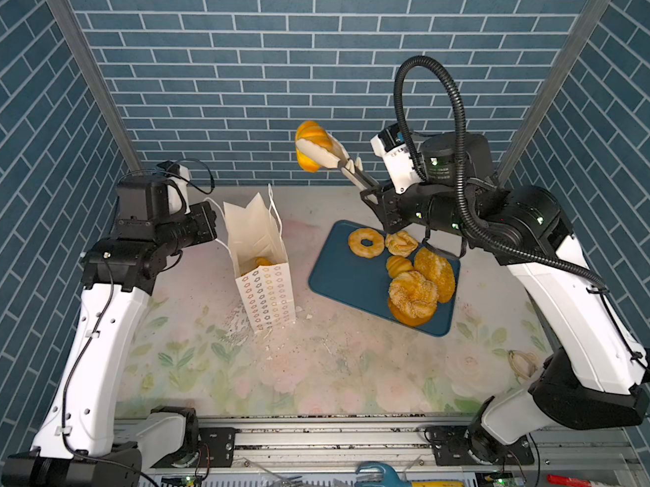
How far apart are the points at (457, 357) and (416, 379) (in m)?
0.121
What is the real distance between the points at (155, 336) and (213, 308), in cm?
15.3
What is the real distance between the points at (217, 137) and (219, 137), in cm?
0.7
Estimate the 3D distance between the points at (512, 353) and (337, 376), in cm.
42.1
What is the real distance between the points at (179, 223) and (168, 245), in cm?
5.0
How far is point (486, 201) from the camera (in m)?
0.424
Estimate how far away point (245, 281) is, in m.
0.723
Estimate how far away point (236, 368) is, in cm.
86.0
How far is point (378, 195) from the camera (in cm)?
51.3
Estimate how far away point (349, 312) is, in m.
0.954
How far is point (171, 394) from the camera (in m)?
0.827
